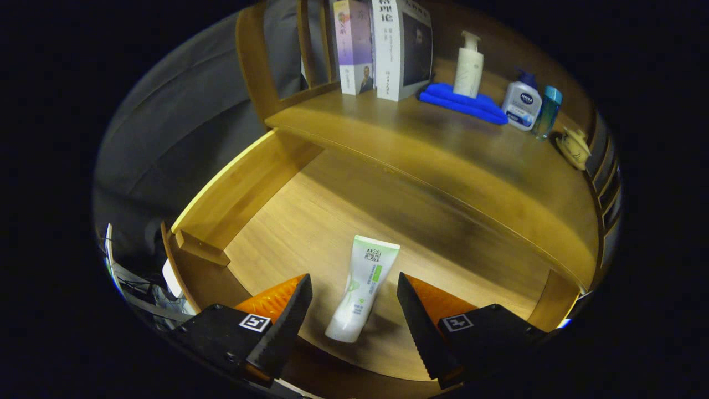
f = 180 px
Along the viewing direction, how far away is the wooden drawer near x=260, y=183, in inches?
Answer: 9.4 inches
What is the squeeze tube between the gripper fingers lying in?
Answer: An open wooden drawer
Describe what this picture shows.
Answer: A two-fingered gripper reaches toward a white and green tube in an open wooden drawer, with books, bottles and a blue cloth on the surface above.
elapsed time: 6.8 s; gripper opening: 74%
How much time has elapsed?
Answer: 6.8 s
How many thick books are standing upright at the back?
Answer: Two
